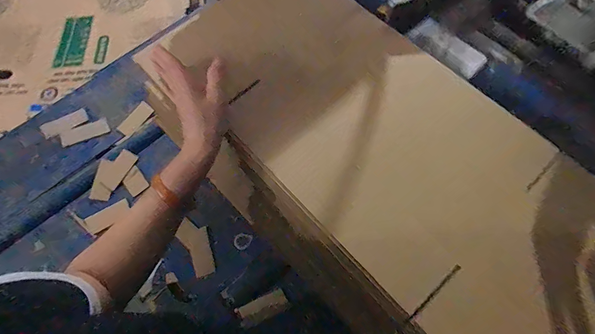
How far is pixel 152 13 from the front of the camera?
1.50 m

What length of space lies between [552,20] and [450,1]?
4.85 inches

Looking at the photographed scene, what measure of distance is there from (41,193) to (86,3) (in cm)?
118.5

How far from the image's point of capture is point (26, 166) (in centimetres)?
61.3

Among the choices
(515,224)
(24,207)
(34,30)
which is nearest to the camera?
(515,224)

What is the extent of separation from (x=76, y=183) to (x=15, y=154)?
0.13 metres

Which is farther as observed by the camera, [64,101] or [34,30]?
[34,30]

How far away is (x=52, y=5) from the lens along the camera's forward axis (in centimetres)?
138.2

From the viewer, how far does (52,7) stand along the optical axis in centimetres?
138.4

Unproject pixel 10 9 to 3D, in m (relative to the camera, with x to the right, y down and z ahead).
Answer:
(-1.173, -0.643, 1.330)

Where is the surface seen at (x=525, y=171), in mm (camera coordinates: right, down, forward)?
(264, 5, 409)

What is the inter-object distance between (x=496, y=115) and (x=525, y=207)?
118 mm

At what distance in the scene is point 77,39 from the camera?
1.33m

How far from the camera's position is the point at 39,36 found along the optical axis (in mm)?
1395

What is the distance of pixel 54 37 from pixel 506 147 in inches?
67.60

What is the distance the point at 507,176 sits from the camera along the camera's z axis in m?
0.42

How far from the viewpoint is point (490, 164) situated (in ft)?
1.43

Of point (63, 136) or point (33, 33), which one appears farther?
point (33, 33)

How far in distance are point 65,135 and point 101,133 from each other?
64 millimetres

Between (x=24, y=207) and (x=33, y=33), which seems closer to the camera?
(x=24, y=207)

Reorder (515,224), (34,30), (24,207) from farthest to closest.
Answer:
1. (34,30)
2. (24,207)
3. (515,224)

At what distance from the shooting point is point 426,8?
48.5cm

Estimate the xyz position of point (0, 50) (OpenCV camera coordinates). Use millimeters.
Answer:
(-1205, -473, 1318)
